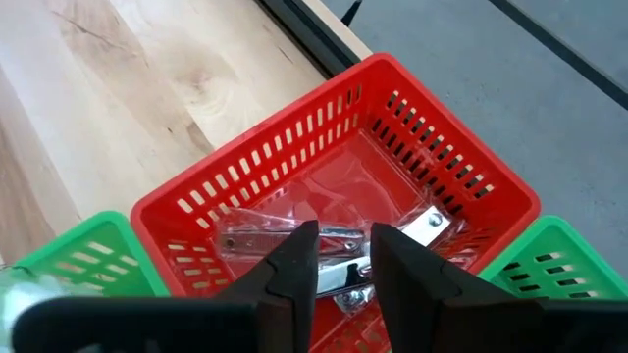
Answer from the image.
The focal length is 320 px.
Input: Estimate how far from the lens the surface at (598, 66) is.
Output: 1400 mm
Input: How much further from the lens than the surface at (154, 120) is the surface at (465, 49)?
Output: 1177 mm
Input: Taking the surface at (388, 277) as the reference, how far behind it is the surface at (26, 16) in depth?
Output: 159 mm
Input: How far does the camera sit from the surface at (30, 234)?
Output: 186 mm
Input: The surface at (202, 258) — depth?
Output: 168 mm
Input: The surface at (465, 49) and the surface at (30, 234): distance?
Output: 1583 mm
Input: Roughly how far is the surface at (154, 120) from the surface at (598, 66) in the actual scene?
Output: 1857 mm
